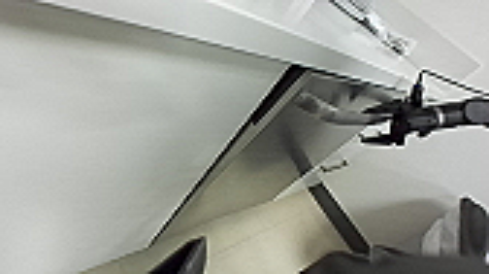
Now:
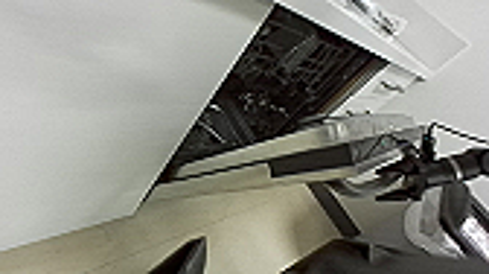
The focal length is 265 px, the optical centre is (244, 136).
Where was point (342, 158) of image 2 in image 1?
moved
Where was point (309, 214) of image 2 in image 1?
[321, 231]
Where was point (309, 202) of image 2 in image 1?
[321, 219]
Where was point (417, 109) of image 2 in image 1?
hidden
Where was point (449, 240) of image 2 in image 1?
hidden
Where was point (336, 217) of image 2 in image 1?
[348, 235]
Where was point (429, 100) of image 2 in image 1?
hidden
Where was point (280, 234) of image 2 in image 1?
[291, 252]
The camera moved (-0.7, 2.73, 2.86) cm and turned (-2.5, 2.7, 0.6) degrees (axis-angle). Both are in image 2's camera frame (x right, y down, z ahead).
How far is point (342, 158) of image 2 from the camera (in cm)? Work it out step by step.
Same point in image 1: it moved, so can't triangulate
Depth by eye ≈ 38.8 cm
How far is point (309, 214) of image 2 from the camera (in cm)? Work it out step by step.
Same point in image 1: (321, 231)
Lens distortion: small
Corrected for the turn = (321, 231) rotated by (2.5, -2.7, -0.6) degrees = (308, 216)
Parallax in y = 216 − 214 = 2 px, too small to triangulate
Depth by eye ≈ 154.8 cm
